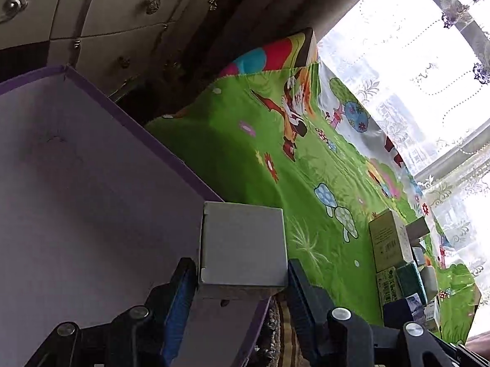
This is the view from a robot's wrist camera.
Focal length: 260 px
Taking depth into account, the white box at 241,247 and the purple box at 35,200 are 25.4 cm apart.
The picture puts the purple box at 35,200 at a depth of 22.0 cm.
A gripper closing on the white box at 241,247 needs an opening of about 3.9 cm.
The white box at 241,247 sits 11.1 cm from the camera.
